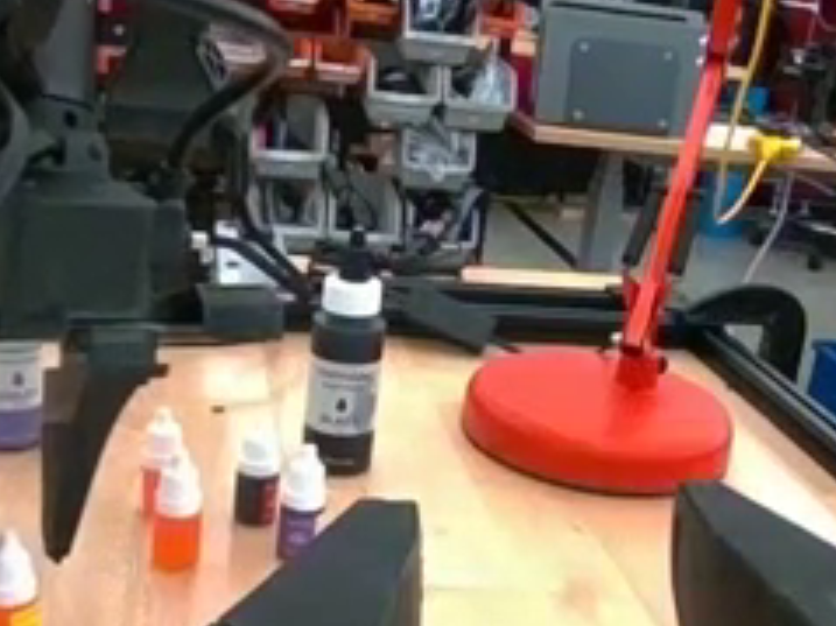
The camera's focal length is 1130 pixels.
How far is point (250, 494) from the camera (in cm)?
48.6
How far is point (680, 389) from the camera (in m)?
0.65
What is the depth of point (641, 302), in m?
0.59
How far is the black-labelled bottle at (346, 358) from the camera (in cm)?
54.5
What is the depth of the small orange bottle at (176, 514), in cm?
44.4
